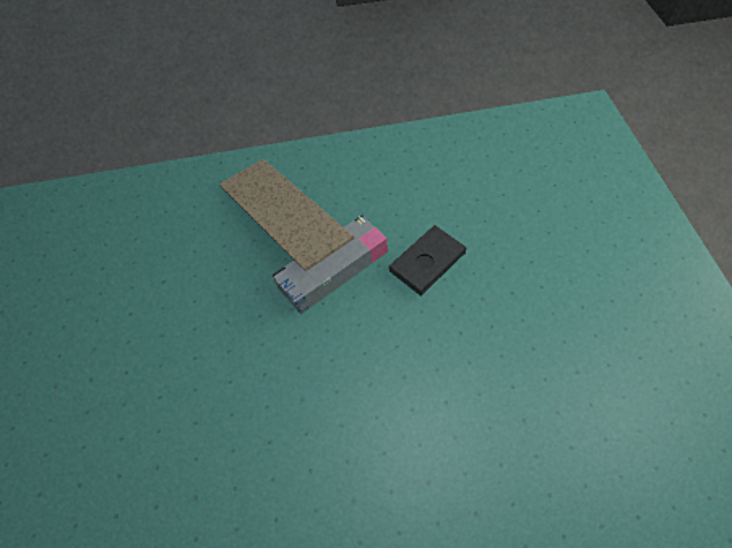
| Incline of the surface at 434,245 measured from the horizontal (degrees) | 1 |
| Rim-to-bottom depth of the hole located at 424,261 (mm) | 4 |
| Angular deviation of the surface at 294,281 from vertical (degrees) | 90 |
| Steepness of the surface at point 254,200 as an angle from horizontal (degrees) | 9 |
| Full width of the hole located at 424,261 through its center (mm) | 19 |
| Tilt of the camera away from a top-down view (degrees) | 33 |
